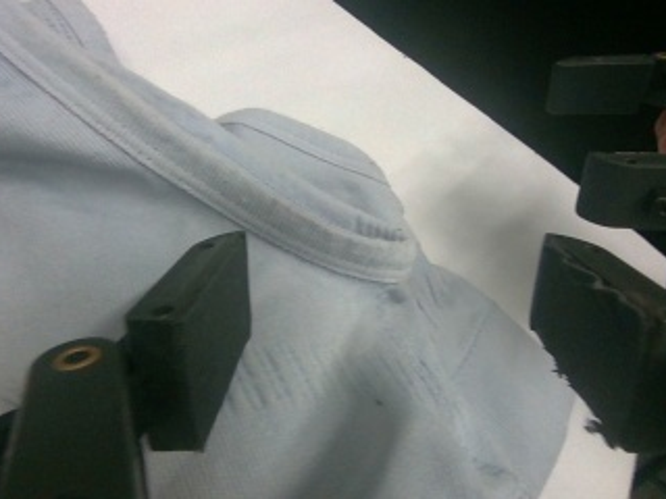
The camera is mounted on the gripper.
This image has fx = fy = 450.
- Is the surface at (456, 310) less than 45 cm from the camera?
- Yes.
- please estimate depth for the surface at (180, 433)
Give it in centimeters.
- 7 cm.
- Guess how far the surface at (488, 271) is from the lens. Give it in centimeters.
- 25 cm.
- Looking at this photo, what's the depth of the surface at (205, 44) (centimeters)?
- 28 cm.
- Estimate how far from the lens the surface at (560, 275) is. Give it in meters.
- 0.09 m.
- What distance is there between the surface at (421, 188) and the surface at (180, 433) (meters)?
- 0.22 m.
